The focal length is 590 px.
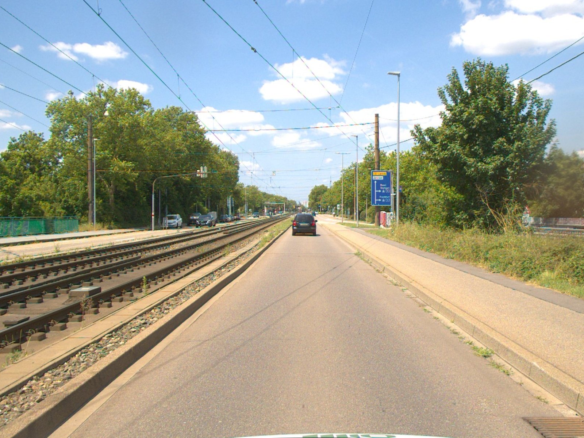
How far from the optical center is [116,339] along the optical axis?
21.6 ft

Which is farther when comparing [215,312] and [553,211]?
[553,211]

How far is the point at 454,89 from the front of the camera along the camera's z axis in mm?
20227

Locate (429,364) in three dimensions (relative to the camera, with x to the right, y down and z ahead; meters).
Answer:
(1.44, 1.45, 6.12)

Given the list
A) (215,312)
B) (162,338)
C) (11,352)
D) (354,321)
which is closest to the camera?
(11,352)

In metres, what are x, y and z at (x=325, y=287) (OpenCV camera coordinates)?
(0.73, 1.43, 12.92)

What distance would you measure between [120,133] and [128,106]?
287 centimetres

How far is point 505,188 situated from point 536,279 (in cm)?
800

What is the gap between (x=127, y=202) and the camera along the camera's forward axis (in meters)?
72.5

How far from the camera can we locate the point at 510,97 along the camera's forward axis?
18.5 metres

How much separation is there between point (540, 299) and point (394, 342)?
335 cm

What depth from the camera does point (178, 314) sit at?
828 centimetres

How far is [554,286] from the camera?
1065 cm

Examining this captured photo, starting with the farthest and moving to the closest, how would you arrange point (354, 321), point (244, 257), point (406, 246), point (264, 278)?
point (406, 246), point (244, 257), point (264, 278), point (354, 321)

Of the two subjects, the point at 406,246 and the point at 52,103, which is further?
the point at 52,103

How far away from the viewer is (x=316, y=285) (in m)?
13.1

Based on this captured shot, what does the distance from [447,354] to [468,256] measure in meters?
10.6

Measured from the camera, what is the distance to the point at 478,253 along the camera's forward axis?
52.2 feet

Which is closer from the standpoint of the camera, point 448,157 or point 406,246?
point 448,157

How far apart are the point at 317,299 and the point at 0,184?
41.2 metres

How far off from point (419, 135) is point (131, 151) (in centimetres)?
5225

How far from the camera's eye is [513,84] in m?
19.3

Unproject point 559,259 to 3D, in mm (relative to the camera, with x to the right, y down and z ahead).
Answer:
(5138, 748, 11111)
